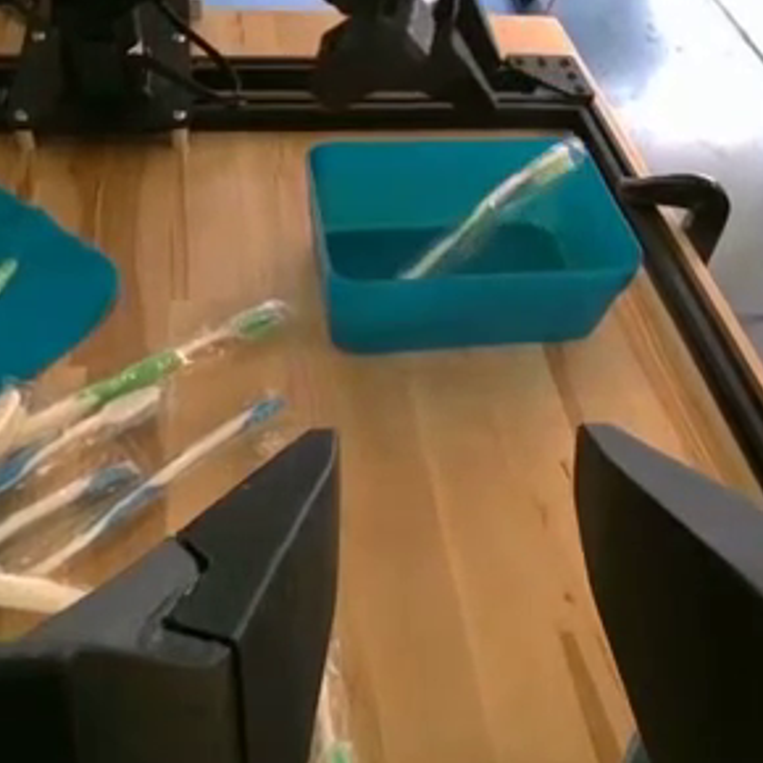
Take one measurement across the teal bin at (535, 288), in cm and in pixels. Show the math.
Physical size ~ 20.2 cm
Opposite edges: (318, 248), (636, 240)
Size in pixels = sqrt((636 - 318)**2 + (248 - 240)**2) = 318 px
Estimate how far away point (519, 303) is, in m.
0.491
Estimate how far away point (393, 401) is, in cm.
48.5
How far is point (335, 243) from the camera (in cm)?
56.8
